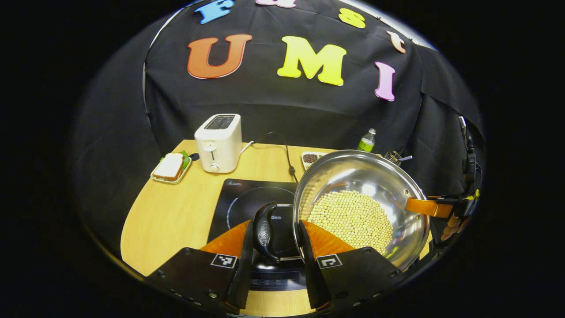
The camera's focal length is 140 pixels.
As far as I can tell, the sandwich at <170, 167> is 362 mm from the camera.
The surface at <363, 238> lies at roughly 161 mm from the camera.
The camera is separated from the pot at <362, 198> by 221 mm.
